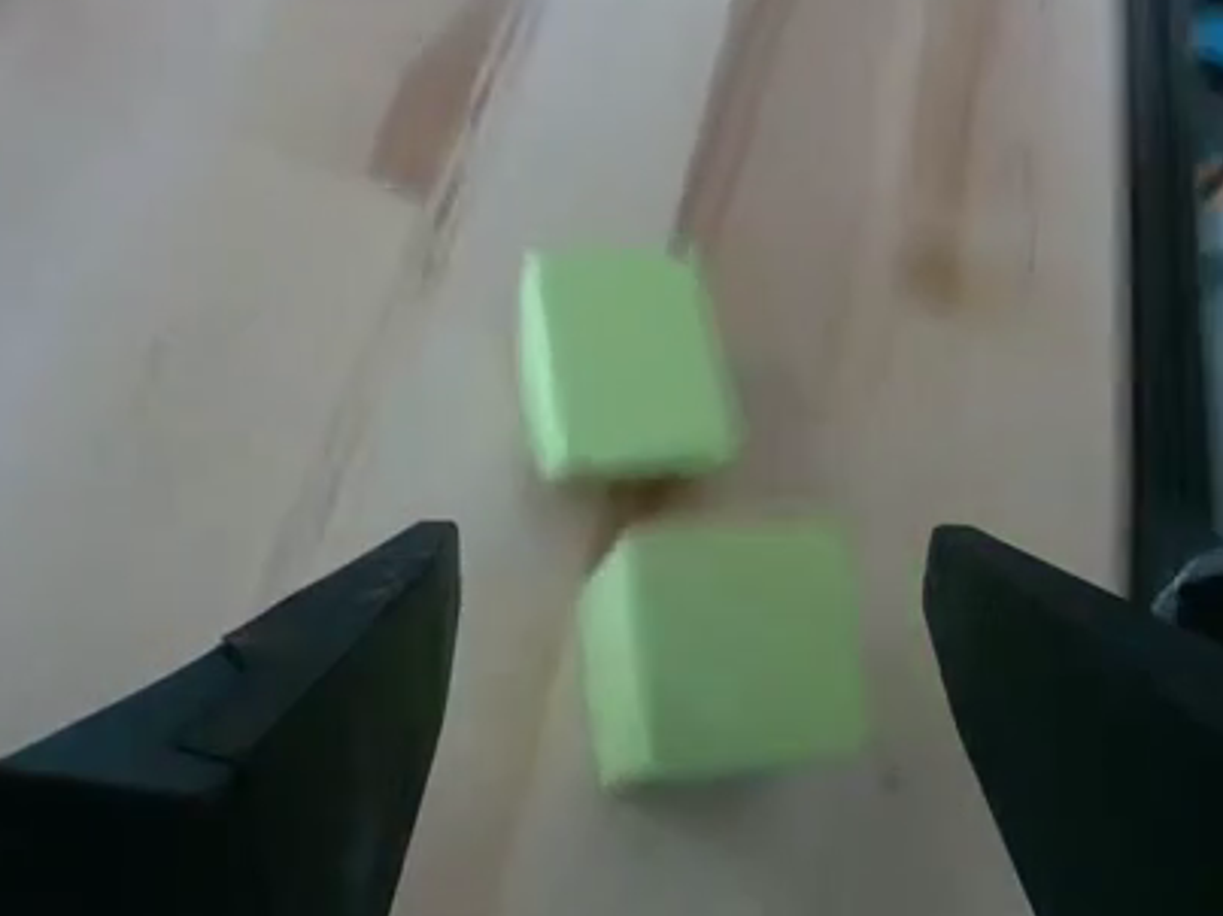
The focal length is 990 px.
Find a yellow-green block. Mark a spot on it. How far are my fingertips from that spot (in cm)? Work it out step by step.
Where the fingertips would meet: pixel (714, 575), depth ≈ 11.0 cm
Yellow-green block: pixel (720, 602), depth ≈ 12.7 cm
Ahead = object depth − fingertip depth = 12.7 − 11.0 = 1.7 cm
Right of the fingertips ≈ 0.3 cm
Down from the fingertips ≈ 0.7 cm
Straight-line distance = √(ahead² + right² + down²) = √(1.7² + 0.3² + 0.7²) = 1.9 cm
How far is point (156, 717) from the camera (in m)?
0.06
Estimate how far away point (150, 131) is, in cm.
17.2
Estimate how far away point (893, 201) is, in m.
0.20
